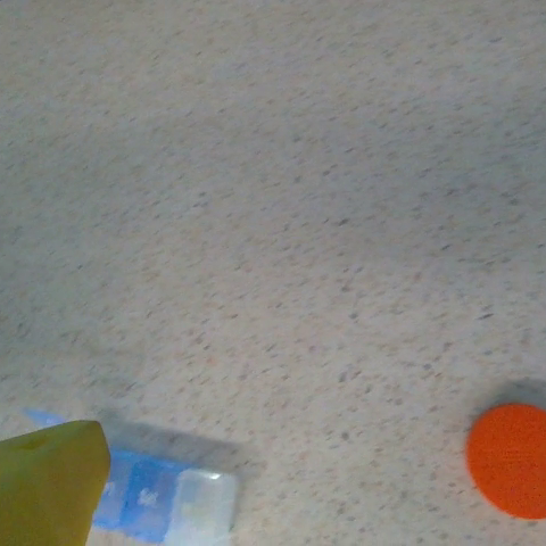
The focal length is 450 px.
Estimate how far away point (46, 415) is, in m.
0.304
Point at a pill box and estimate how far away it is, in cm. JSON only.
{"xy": [166, 501], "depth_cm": 24.2}
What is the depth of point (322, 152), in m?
0.303
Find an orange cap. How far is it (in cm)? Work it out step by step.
Location: (512, 460)
Endpoints: (510, 404), (516, 516)
Size in pixels = sqrt((516 - 510)^2 + (516 - 404)^2) = 112 px
Actual size ≈ 5.0 cm
Distance from the camera = focal length * actual size / size in pixels = 450 * 5.0 / 112 = 20.1 cm
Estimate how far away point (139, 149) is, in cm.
35.0
